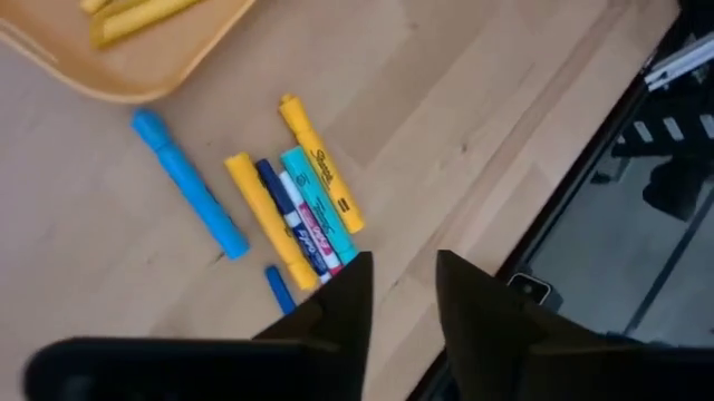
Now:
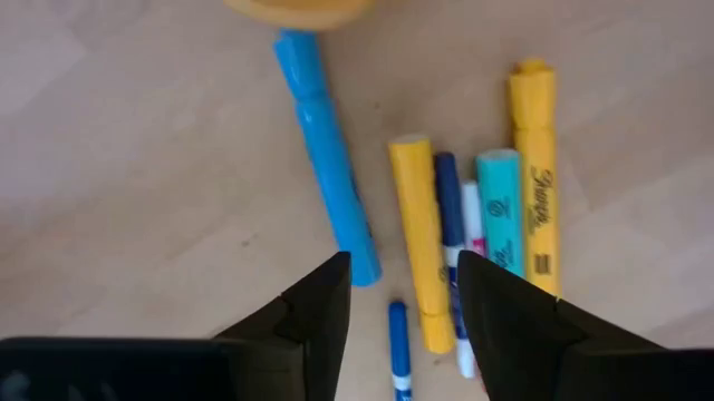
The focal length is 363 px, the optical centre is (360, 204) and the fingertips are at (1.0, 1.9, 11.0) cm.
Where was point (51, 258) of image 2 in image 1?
out of view
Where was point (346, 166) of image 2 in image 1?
[202, 182]
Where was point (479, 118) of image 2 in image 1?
[273, 134]
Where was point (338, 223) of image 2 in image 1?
[209, 220]
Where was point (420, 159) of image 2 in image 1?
[245, 165]
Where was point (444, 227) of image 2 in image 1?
[277, 203]
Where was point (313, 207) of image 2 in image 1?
[190, 219]
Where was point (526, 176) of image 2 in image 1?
[309, 157]
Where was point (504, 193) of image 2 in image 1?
[302, 170]
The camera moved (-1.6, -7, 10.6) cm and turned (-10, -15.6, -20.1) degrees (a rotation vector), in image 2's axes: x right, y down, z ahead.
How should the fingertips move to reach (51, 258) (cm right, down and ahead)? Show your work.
In image 1: out of view, so can't triangulate
Estimated depth ≈ 18.6 cm
Right of the camera ≈ -16.1 cm
Down from the camera ≈ 2.9 cm
Offset = (right, down, depth) - fingertips = (-16.1, 2.9, 18.6) - (1.0, 1.9, 11.0) = (-17.1, 1.0, 7.6) cm
Between the fingers? no
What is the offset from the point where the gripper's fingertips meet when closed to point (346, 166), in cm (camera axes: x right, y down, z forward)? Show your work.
In image 1: (202, 182)
Lens distortion: small
Corrected for the turn = (202, 182) rotated by (10, 15.6, 20.1) degrees = (331, 87)
Shift in y = 87 - 166 = -79 px
Pixels from centre = 87 - 204 = -117 px
Depth = (focal length × move down - pixels from centre × move ahead) / shift = (363 × (-7) - (-117) × 10.6) / (-79) = (-2541 - (-1240.2)) / (-79) = -1300.8 / (-79) = 16.5 cm
Right of the camera = (x - centre x) × depth / focal length = (346 - 360) × 16.5 / 363 = -0.6 cm
Down from the camera = (y - centre y) × depth / focal length = (166 - 204) × 16.5 / 363 = -1.7 cm
Offset = (right, down, depth) - fingertips = (-0.6, -1.7, 16.5) - (1.0, 1.9, 11.0) = (-1.6, -3.6, 5.5) cm
Between the fingers? no
